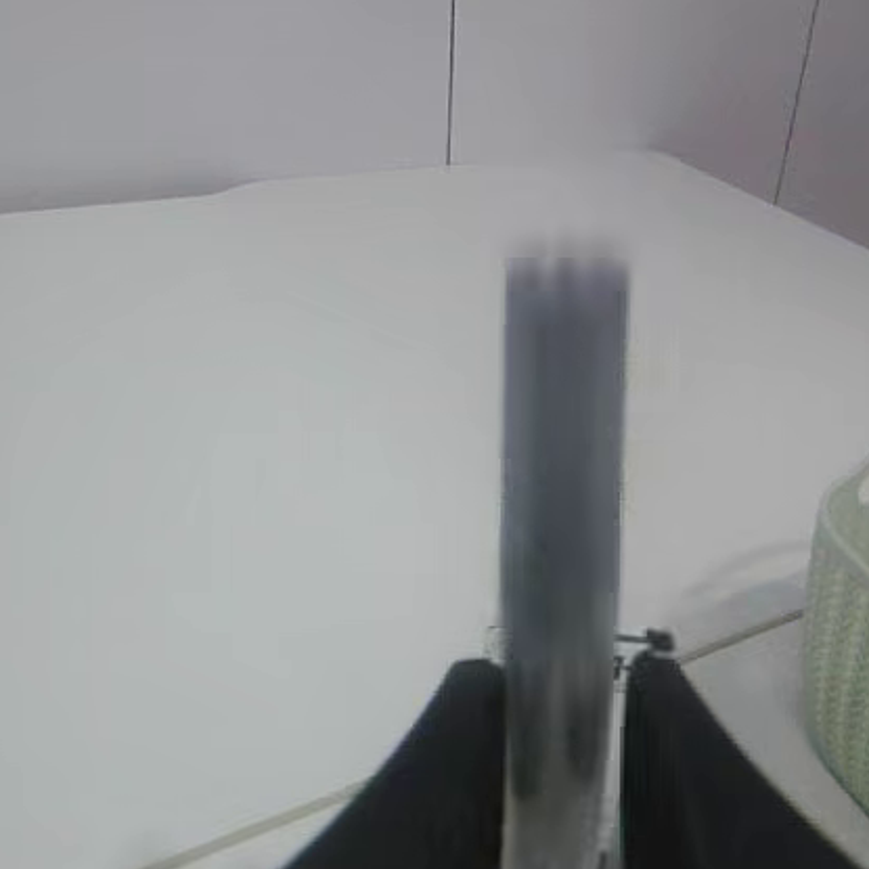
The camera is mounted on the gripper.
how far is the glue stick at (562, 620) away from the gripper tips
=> 1.6 centimetres
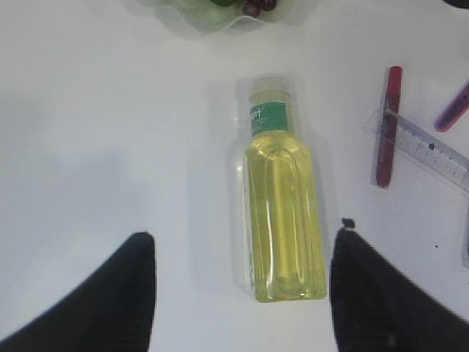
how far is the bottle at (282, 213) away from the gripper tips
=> 28.8 centimetres
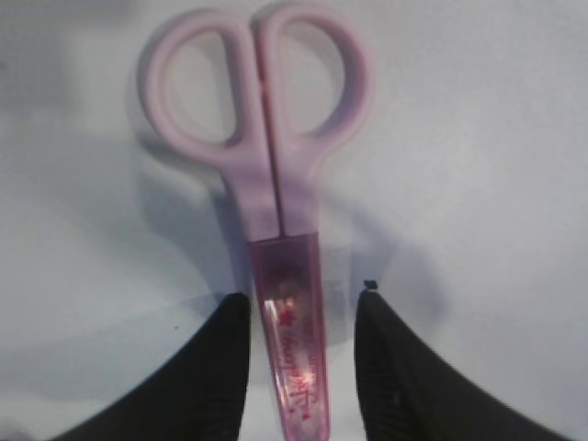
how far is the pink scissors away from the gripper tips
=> 3.9 centimetres
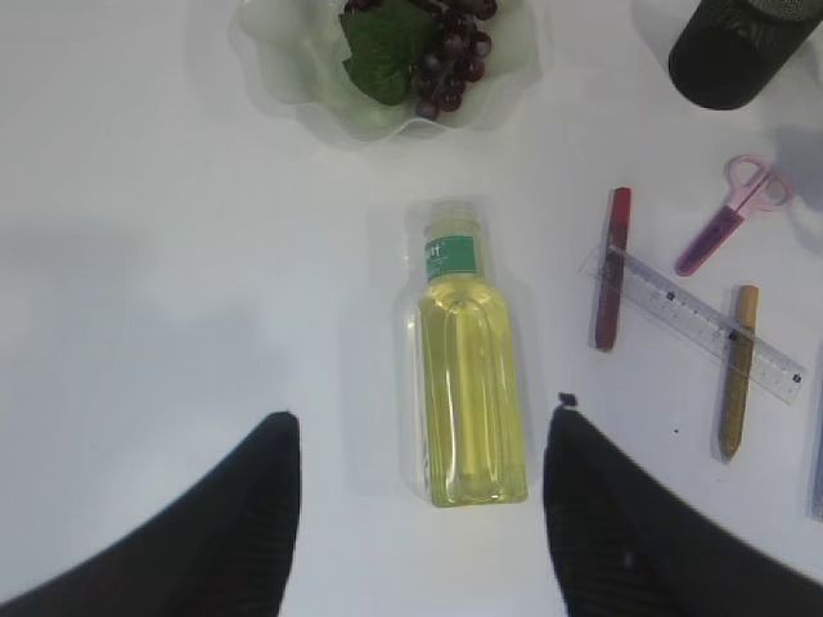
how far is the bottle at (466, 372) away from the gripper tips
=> 29.0 centimetres
